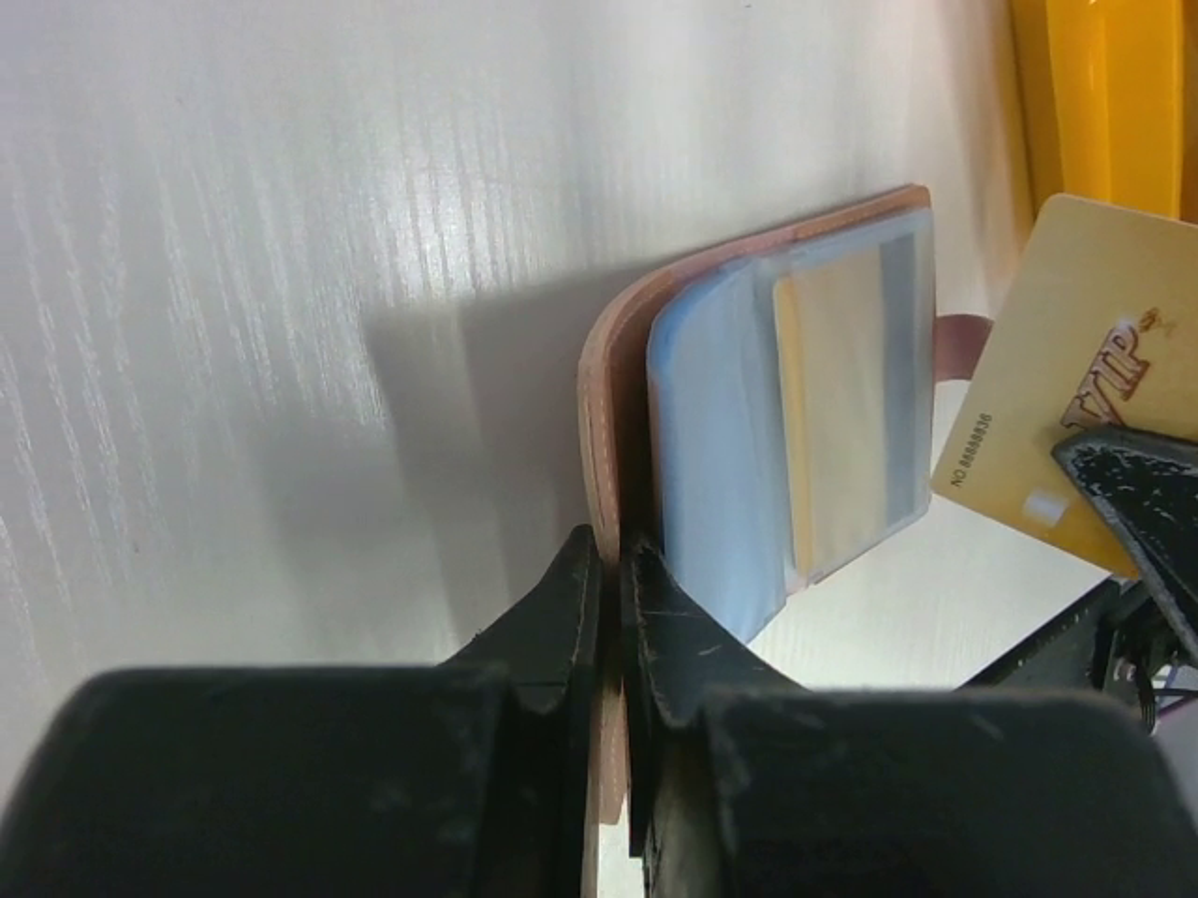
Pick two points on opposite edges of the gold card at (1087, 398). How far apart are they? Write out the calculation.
Real span ≈ 7.9 cm
Edges: (1032, 536), (1161, 219)
Span in the image = sqrt((1161 - 1032)^2 + (536 - 219)^2) = 342 px
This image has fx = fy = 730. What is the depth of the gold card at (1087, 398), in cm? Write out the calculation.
Distance from the camera = focal length * real span / span in the image = 730 * 7.9 / 342 = 16.9 cm
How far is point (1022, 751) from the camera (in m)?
0.03
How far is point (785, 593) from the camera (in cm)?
19.1
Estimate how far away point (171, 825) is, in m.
0.03
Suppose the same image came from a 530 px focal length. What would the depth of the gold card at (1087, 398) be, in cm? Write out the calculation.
Distance from the camera = focal length * real span / span in the image = 530 * 7.9 / 342 = 12.2 cm
